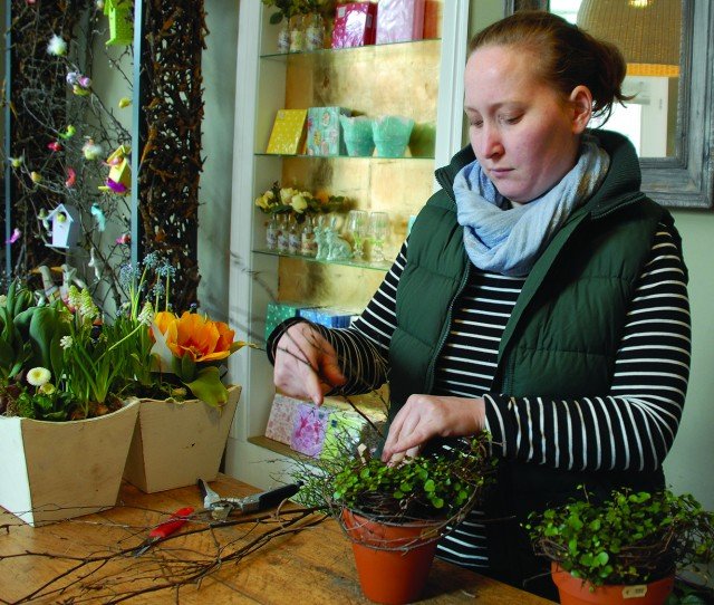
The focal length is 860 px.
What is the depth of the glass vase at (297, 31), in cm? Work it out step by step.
Edge pixels: (296, 15), (297, 52)
Physical span ≈ 14.5 cm
Span in pixels = sqrt((297 - 296)^2 + (52 - 15)^2) = 37 px
Depth = focal length * physical span / span in pixels = 860 * 14.5 / 37 = 337.0 cm
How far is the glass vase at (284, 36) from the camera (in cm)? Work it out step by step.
Edge pixels: (284, 19), (283, 53)
Physical span ≈ 13.5 cm
Span in pixels = sqrt((284 - 283)^2 + (53 - 19)^2) = 34 px
Depth = focal length * physical span / span in pixels = 860 * 13.5 / 34 = 341.5 cm
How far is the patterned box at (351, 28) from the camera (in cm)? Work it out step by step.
Edge pixels: (354, 2), (354, 47)
Physical span ≈ 17.0 cm
Span in pixels = 47 - 2 = 45 px
Depth = focal length * physical span / span in pixels = 860 * 17.0 / 45 = 324.9 cm
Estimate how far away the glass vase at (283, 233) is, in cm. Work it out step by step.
Edge pixels: (284, 214), (283, 253)
Physical span ≈ 15.6 cm
Span in pixels = sqrt((284 - 283)^2 + (253 - 214)^2) = 39 px
Depth = focal length * physical span / span in pixels = 860 * 15.6 / 39 = 344.0 cm
